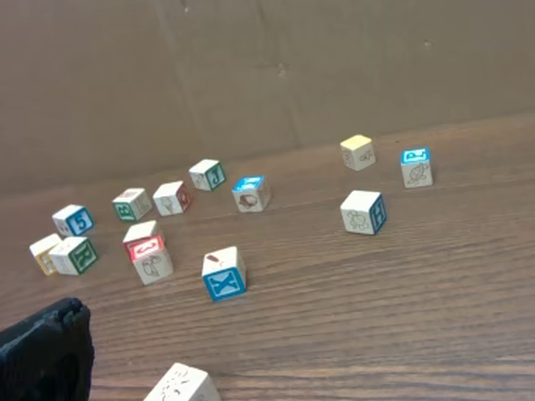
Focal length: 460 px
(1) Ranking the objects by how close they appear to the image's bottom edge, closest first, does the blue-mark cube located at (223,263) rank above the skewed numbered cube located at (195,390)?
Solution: no
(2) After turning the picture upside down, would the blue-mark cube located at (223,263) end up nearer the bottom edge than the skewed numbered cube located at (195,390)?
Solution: yes
